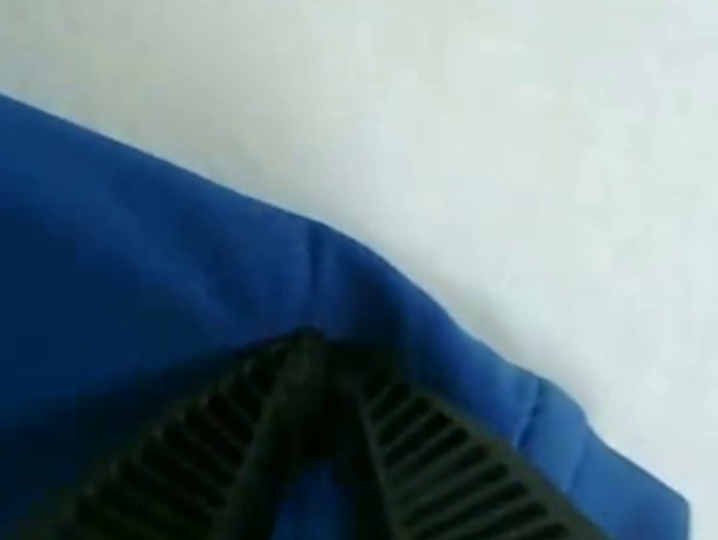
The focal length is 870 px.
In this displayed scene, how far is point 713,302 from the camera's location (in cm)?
13.2

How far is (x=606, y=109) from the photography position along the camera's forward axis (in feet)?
0.422

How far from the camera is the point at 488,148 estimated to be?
0.414 feet

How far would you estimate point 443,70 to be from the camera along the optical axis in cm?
12.5

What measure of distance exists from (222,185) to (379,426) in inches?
1.58

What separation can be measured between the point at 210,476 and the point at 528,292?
5.5 centimetres

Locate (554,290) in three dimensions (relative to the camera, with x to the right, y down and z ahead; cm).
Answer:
(2.9, 0.3, 12.9)

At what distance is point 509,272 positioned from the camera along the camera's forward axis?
0.127m

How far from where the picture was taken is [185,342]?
0.123 m

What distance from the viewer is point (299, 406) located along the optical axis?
0.117 meters

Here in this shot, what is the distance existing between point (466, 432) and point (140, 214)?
0.053 meters

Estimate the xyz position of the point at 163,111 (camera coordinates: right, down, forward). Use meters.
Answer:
(-0.027, -0.022, 0.119)

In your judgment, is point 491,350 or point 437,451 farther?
point 491,350

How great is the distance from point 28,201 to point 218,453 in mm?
44

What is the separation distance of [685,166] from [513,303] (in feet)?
0.111

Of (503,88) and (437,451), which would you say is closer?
(437,451)

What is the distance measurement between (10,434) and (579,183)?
8.8 cm

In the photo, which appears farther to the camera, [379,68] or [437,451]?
[379,68]

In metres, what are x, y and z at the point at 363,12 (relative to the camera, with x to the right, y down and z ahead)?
(0.001, -0.036, 0.123)

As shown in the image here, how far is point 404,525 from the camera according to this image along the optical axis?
0.299 feet

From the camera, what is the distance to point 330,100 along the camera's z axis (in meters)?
0.123
